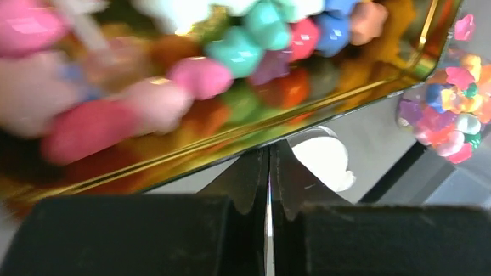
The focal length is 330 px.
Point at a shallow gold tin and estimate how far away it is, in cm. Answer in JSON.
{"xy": [218, 129], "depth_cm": 12.8}
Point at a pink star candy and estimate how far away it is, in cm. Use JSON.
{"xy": [30, 92], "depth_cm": 10.5}
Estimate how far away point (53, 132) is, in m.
0.106
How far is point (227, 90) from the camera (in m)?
0.142
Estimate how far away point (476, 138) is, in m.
0.255
